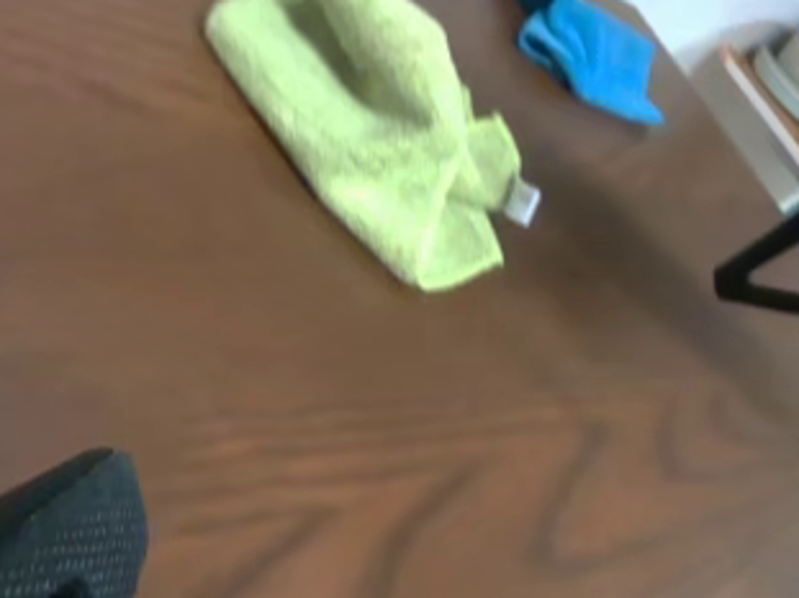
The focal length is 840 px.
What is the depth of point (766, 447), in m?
0.568
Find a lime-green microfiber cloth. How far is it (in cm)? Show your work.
Pixel: (330, 44)
Edges: (294, 163), (448, 51)
Apparent span = sqrt((448 - 294)**2 + (163 - 51)**2) = 190 px
True span ~ 9.2 cm
Depth = focal length * true span / apparent span = 840 * 9.2 / 190 = 40.7 cm
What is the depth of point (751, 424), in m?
0.575
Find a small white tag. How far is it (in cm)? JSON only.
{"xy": [522, 198], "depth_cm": 46.8}
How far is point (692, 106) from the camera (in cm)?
102.1
